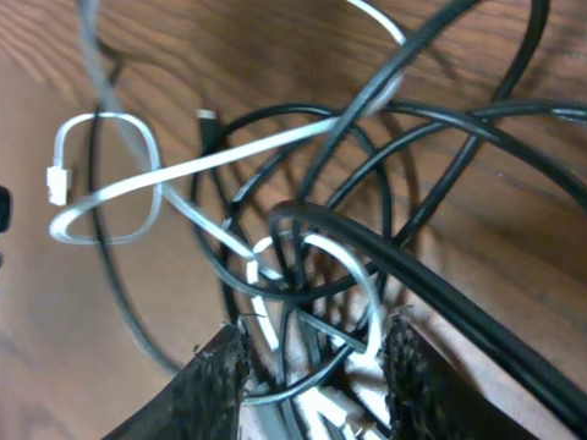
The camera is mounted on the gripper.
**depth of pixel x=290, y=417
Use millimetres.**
Roughly 163 millimetres.

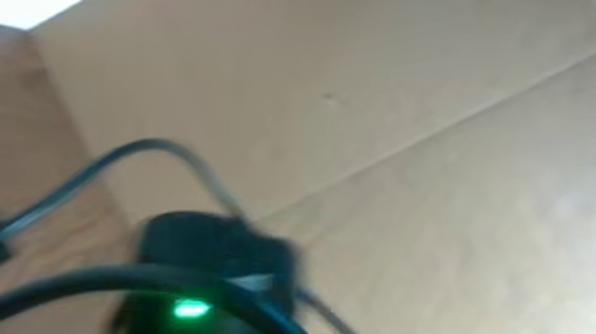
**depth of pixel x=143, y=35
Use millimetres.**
Roughly 889 millimetres.

